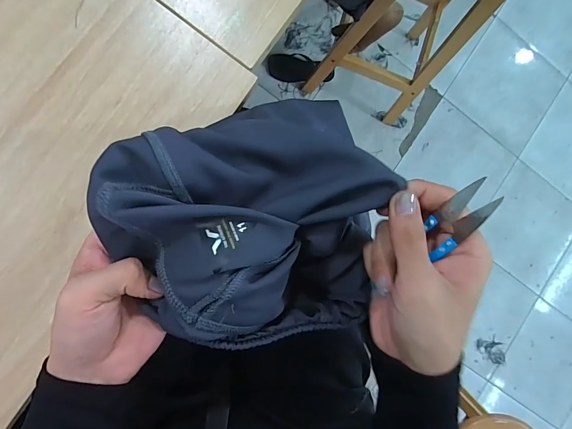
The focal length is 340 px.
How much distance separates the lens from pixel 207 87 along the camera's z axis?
0.40m

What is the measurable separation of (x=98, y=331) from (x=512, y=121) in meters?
1.63

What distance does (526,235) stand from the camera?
142.3 cm

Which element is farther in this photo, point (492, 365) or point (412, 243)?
point (492, 365)

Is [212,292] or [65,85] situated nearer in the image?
[212,292]

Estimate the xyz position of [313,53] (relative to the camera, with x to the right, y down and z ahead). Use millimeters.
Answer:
(103, -595, 1252)

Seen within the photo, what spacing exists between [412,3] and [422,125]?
459mm

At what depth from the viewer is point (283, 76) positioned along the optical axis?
1236 mm

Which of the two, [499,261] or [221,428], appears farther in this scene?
[499,261]

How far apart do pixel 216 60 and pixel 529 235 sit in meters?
1.53

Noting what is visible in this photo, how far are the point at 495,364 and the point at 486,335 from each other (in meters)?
0.12

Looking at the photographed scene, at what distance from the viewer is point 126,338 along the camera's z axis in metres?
0.26

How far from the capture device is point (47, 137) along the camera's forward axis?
370mm

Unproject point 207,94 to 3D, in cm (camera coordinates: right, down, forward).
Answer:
(-9.3, -14.2, 40.2)

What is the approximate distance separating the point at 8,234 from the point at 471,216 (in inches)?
17.71

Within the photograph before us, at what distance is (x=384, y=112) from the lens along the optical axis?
1.28 metres

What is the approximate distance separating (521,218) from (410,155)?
1.845ft

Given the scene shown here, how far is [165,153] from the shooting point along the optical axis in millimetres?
229

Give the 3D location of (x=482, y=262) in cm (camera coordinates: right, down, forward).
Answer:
(13.8, 3.3, 23.8)

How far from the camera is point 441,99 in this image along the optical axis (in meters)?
1.35

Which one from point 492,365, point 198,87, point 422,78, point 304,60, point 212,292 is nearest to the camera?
point 212,292

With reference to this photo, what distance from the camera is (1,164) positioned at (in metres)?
0.37

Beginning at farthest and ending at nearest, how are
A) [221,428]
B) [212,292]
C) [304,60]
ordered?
[304,60]
[221,428]
[212,292]
